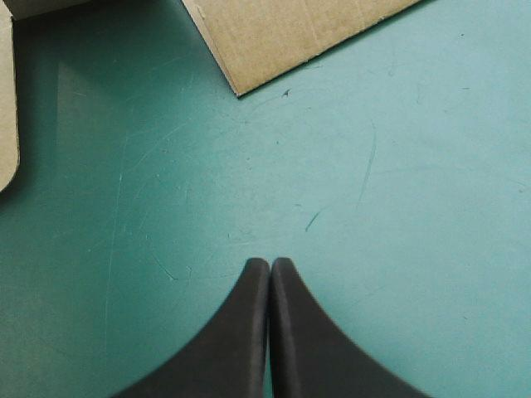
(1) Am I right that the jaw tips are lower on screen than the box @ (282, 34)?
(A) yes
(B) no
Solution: A
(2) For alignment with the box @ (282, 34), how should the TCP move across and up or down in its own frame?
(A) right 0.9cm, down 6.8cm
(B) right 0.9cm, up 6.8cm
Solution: B
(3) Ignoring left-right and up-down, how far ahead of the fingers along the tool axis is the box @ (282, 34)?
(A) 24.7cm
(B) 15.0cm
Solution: B
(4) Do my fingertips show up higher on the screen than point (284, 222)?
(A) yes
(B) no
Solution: B
